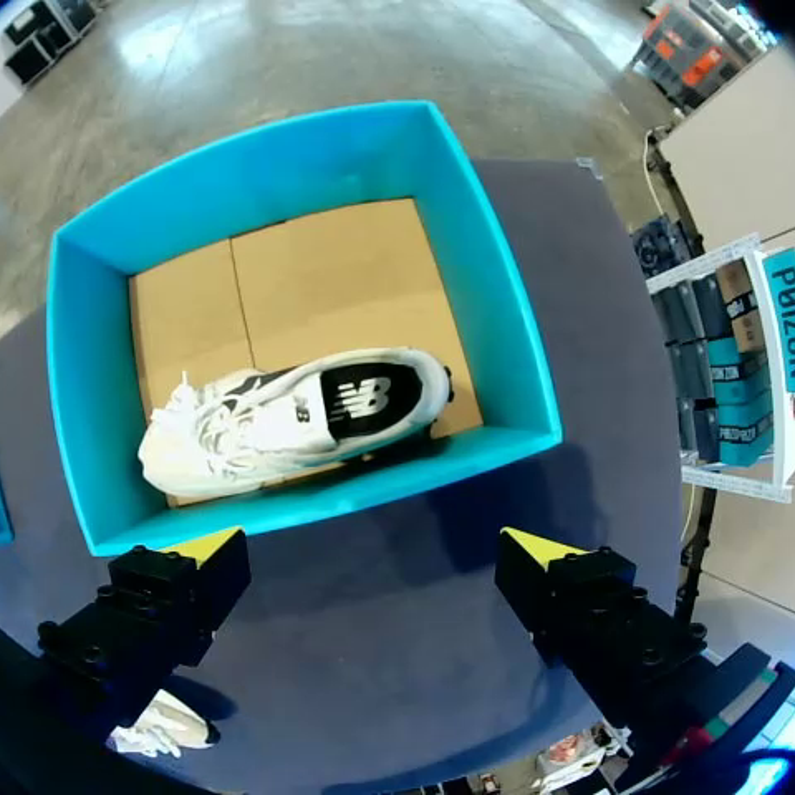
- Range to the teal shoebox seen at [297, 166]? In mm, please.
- 258 mm.
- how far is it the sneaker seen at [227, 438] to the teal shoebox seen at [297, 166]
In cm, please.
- 24.7 cm.
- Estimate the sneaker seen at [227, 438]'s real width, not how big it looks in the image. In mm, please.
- 71 mm.
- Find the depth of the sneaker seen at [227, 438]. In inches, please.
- 9.7 in.
